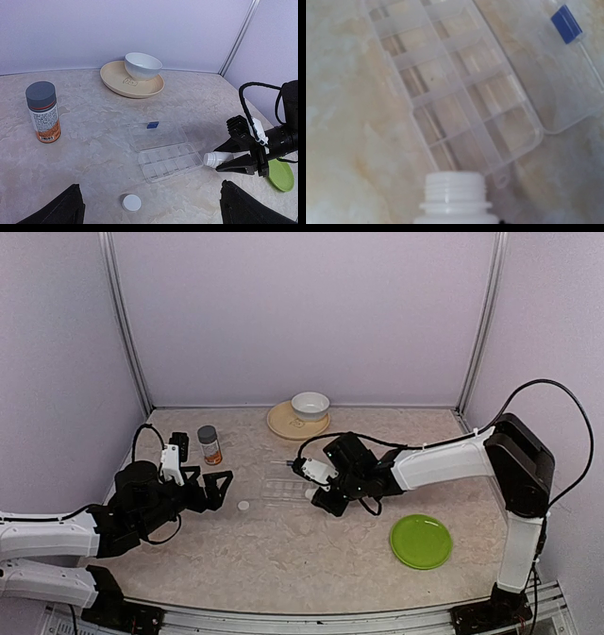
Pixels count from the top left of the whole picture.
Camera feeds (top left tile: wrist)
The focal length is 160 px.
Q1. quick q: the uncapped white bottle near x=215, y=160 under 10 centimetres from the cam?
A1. no

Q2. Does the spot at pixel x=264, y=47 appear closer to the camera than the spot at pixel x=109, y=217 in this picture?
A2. no

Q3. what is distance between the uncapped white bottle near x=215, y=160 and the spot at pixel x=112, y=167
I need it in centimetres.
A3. 19.2

